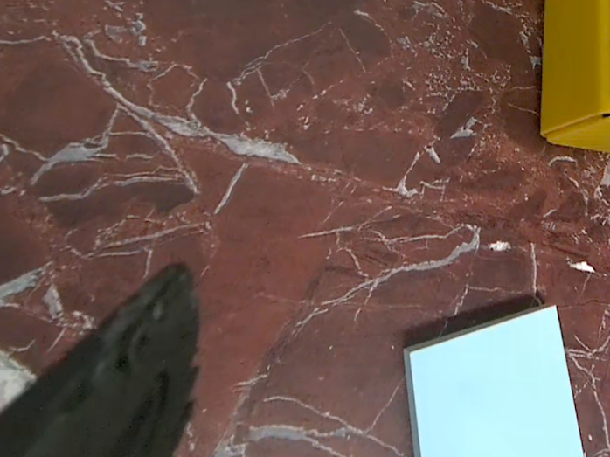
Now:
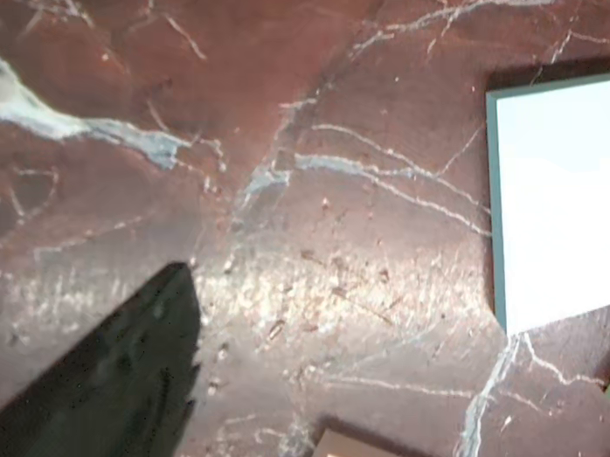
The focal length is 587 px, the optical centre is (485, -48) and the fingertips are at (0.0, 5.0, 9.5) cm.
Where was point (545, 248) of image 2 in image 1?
out of view
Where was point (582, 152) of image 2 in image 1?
[484, 391]
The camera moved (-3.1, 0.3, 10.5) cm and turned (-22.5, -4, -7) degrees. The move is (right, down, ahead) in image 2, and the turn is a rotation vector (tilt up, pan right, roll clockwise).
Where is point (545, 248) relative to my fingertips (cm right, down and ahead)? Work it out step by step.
Match in image 1: out of view, so can't triangulate
Depth: about 21.0 cm
Right of the camera: about 2.2 cm
Down from the camera: about 9.9 cm
From the fingertips = (right, down, depth) - fingertips = (2.2, 9.9, 21.0) - (0.0, 5.0, 9.5) = (2.2, 4.9, 11.5) cm
Is that point where the fingertips would close? no
